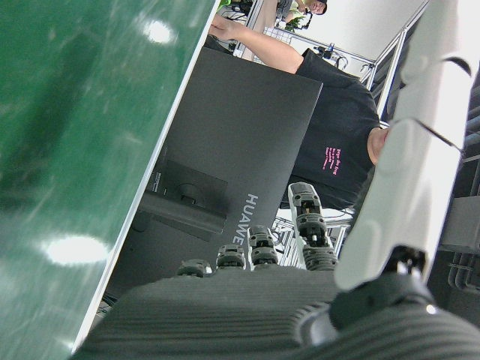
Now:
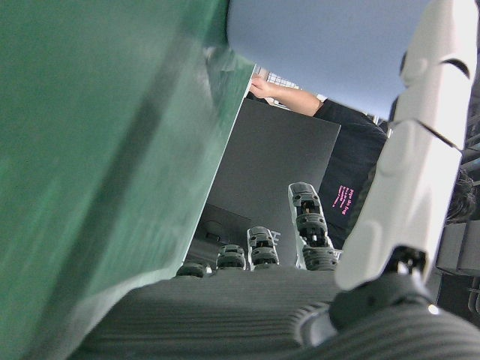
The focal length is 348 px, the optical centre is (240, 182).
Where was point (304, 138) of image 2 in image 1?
[283, 96]
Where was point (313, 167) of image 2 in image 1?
[292, 127]
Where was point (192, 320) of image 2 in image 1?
on the gripper
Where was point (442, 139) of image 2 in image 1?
moved
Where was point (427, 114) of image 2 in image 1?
moved
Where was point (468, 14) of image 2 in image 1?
out of view
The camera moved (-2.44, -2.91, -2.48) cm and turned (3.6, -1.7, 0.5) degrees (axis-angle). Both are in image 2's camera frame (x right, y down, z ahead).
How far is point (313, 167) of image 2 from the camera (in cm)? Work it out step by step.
Same point in image 1: (292, 127)
Lens distortion: small
Corrected for the turn = (292, 127) rotated by (-3.6, 1.7, -0.5) degrees = (302, 149)
Disparity in y = 149 - 167 = -18 px
Pixels from centre = 149 - 182 = -33 px
Depth = (focal length * move down - pixels from centre * move ahead) / disparity = (348 * (-2.91) - (-33) * (-2.48)) / (-18) = (-1012.68 - 81.84) / (-18) = -1094.52 / (-18) = 60.8 cm
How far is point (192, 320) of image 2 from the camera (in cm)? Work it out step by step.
Same point in image 1: it moves with the camera, so can't triangulate
Estimated depth ≈ 7.8 cm
